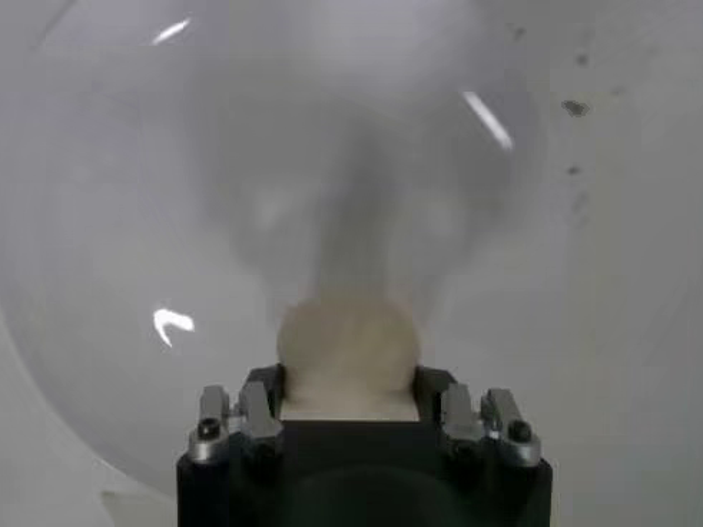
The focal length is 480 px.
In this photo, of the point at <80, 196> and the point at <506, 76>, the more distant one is the point at <506, 76>.
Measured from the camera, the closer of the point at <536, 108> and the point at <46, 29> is the point at <46, 29>.
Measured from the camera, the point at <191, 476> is 0.134 metres away.
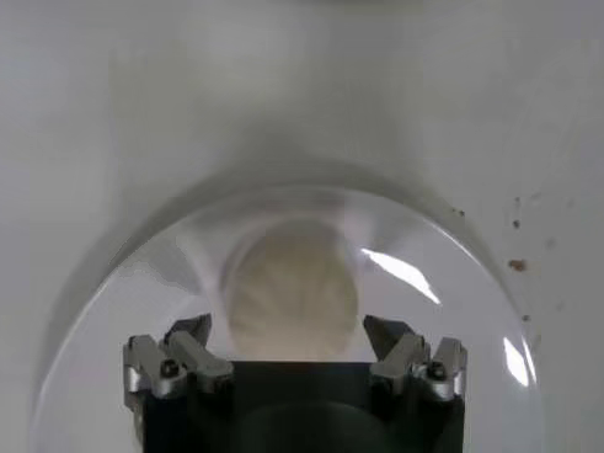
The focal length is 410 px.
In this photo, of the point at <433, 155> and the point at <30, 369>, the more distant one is the point at <433, 155>.
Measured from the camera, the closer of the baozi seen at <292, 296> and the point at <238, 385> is the point at <238, 385>.
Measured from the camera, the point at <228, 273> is 0.254 metres away.
